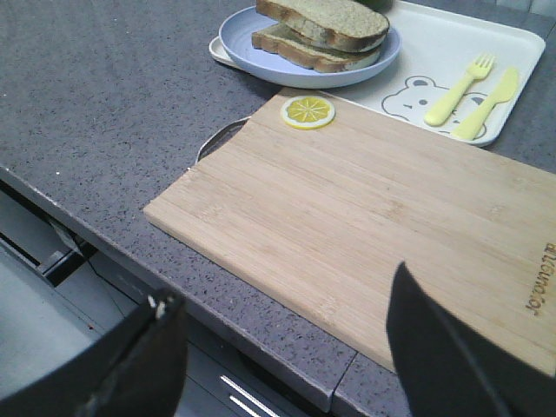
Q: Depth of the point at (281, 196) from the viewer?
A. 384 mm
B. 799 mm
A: A
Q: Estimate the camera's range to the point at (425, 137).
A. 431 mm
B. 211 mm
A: A
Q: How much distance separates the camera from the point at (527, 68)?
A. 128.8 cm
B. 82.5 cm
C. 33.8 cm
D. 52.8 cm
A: D
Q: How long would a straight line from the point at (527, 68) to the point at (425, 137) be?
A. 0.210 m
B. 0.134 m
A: A
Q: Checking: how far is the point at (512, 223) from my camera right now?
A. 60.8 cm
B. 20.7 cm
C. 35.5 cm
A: C
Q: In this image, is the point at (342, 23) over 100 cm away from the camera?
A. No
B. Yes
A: A
